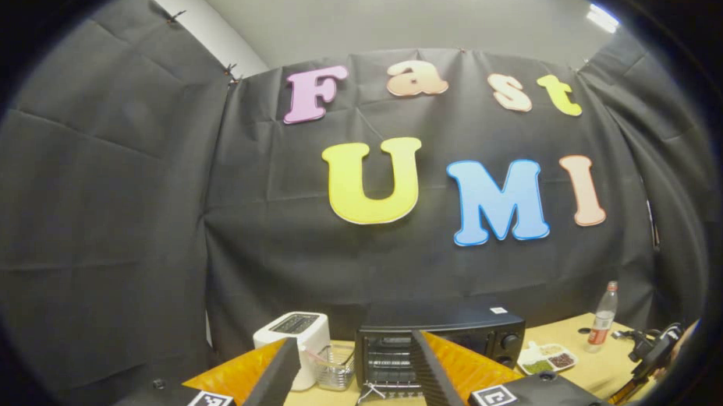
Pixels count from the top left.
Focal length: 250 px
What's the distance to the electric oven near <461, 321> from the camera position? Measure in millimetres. about 437 mm
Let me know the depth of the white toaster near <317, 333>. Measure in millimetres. about 515 mm
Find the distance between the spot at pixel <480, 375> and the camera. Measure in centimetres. about 7.4 cm
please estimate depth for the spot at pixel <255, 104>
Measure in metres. about 1.098 m
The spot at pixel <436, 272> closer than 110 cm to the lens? yes
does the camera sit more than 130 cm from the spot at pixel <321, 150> no
